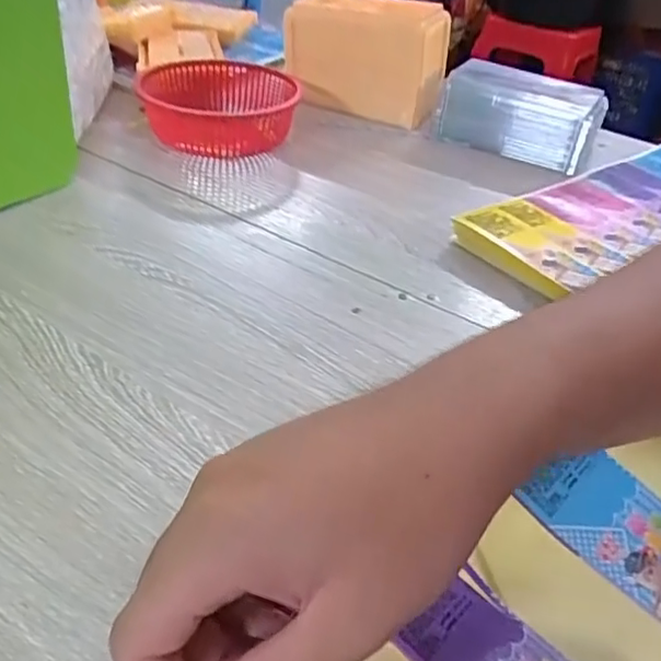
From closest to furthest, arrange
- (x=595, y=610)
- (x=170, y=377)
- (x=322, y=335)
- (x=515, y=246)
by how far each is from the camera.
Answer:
(x=595, y=610) < (x=170, y=377) < (x=322, y=335) < (x=515, y=246)

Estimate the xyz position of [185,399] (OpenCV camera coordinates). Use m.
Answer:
(-0.071, 0.034, 0.323)

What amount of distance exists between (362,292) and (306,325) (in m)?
0.05

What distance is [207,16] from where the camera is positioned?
812 mm

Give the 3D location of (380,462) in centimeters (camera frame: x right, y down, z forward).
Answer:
(1.4, 3.8, 18.9)

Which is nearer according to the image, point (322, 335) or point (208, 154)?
point (322, 335)

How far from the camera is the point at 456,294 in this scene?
0.41 m

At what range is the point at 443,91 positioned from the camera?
0.62 m

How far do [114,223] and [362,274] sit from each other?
0.17m

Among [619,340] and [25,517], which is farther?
[25,517]

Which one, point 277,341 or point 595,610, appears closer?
point 595,610

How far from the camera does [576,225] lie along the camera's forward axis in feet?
1.57

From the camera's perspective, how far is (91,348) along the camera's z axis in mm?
346

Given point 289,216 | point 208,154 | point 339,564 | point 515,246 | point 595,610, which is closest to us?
point 339,564

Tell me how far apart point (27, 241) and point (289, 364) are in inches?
7.84

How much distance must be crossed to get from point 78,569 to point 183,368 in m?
0.12

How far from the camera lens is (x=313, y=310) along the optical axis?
0.39 metres

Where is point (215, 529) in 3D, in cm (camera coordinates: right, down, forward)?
(-3.0, 5.2, 17.5)

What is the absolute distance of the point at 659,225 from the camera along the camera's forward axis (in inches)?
19.47

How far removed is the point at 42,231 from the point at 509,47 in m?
2.51

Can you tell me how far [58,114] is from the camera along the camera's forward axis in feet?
1.52

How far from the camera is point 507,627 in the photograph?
0.24 meters

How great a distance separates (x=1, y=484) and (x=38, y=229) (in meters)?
0.21
